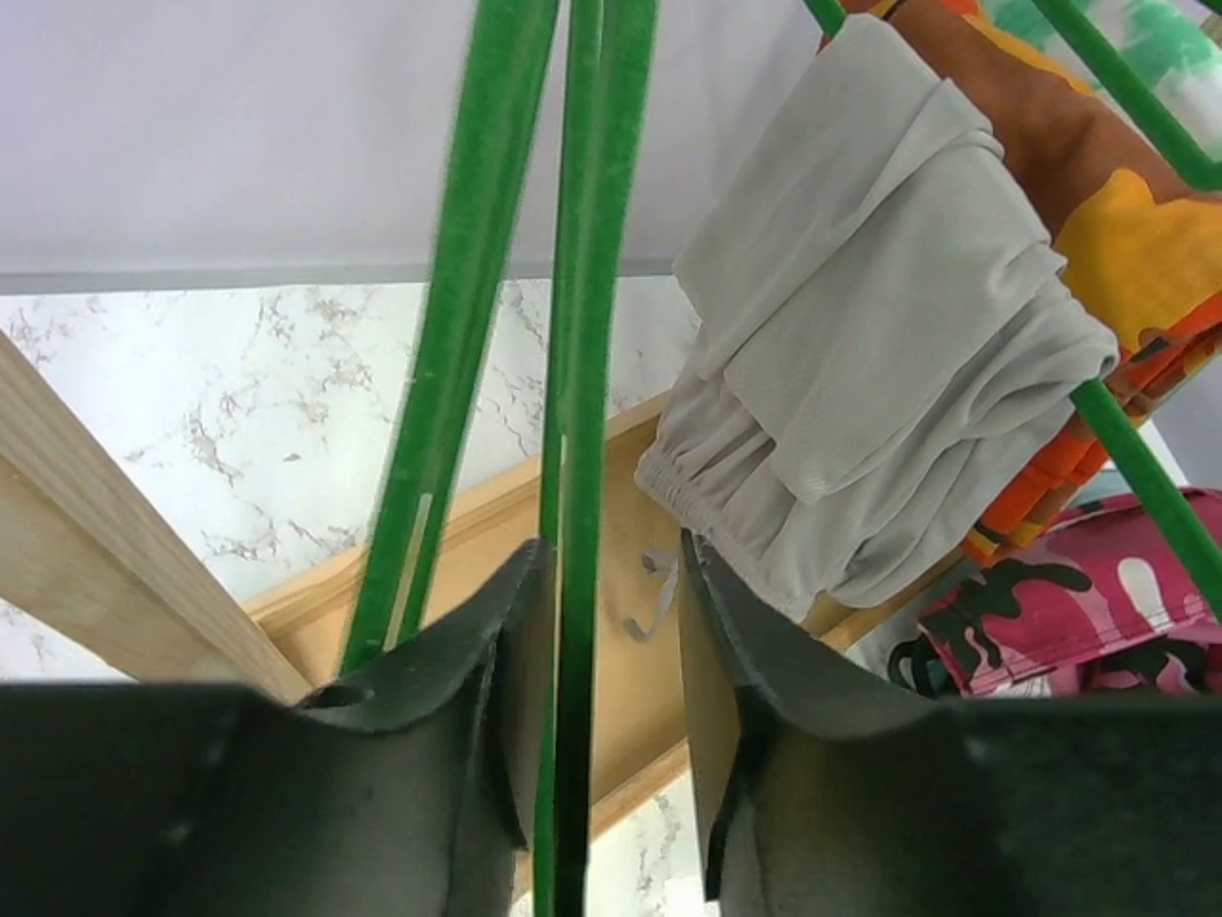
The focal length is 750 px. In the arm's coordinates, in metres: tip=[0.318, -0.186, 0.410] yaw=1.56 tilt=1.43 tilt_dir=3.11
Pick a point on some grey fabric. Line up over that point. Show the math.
Grey fabric: at (898, 344)
Spot straight below the gripper: (510, 806)
Offset right in the picture ≈ 0.119 m
Offset up in the picture ≈ 0.123 m
Picture right, in the arm's axes = (cos(yaw), sin(yaw)) = (cos(1.56), sin(1.56)) = (0.011, 1.000)
Picture up, in the arm's axes = (-sin(yaw), cos(yaw)) = (-1.000, 0.011)
Move = offset right × picture right + offset up × picture up = 0.119 × (0.011, 1.000) + 0.123 × (-1.000, 0.011) = (-0.122, 0.120) m
Goal = tip + move = (0.318, -0.186) + (-0.122, 0.120) = (0.196, -0.066) m
Distance to move = √((-0.122)² + 0.120²) = 0.171 m
Lined up already (within 0.02 m)? 0.171 ≥ 0.02, so no
